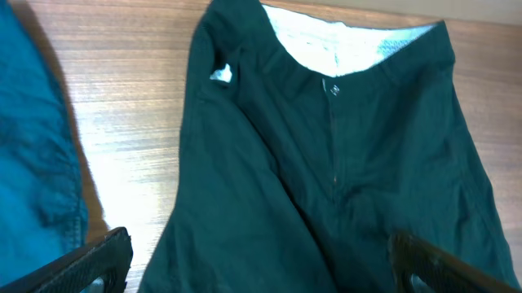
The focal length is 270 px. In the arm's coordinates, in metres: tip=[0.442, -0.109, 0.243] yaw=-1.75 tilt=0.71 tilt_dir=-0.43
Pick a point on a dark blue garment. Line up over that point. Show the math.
Dark blue garment: at (42, 203)
Where the gripper would land: (219, 217)
Offset right in the picture ≈ -0.173 m
Offset up in the picture ≈ 0.013 m
Picture right, in the arm's axes = (cos(yaw), sin(yaw)) = (cos(-1.75), sin(-1.75)) = (-0.178, -0.984)
Picture up, in the arm's axes = (-sin(yaw), cos(yaw)) = (0.984, -0.178)
Move = offset right · picture right + offset up · picture up = -0.173 · (-0.178, -0.984) + 0.013 · (0.984, -0.178) = (0.044, 0.168) m
Goal = tip + move = (0.442, -0.109) + (0.044, 0.168) = (0.486, 0.059) m
Length of the move = √(0.044² + 0.168²) = 0.174 m
Lined up before the move (within 0.02 m)? 0.174 ≥ 0.02, so no
